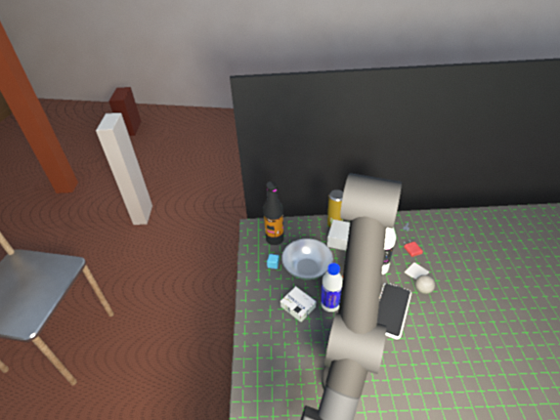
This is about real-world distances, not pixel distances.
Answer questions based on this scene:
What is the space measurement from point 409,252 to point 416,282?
0.448ft

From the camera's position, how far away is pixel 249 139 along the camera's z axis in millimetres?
1535

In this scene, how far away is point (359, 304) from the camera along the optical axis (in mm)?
573

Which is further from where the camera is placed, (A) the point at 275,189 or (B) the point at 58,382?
(B) the point at 58,382

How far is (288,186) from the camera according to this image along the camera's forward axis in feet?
5.596

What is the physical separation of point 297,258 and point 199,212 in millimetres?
1670

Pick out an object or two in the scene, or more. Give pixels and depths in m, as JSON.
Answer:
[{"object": "bowl", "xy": [307, 259], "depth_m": 1.233}, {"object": "phone", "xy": [393, 309], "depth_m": 1.091}, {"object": "bottle", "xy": [273, 216], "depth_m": 1.194}]

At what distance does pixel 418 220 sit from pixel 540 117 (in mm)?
679

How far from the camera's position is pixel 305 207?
5.893ft

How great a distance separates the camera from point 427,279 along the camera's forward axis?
1.104m

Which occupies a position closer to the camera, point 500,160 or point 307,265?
point 307,265

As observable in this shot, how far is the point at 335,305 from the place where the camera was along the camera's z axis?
108.2 centimetres

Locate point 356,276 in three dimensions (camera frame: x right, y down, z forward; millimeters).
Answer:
(110, 96, 574)

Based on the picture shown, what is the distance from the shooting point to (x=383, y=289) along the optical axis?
3.733 feet

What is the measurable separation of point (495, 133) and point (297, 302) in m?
1.079

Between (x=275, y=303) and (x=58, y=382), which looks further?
(x=58, y=382)

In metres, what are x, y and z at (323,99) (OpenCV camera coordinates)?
(0.156, -0.403, 1.431)

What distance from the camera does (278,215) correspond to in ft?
3.928
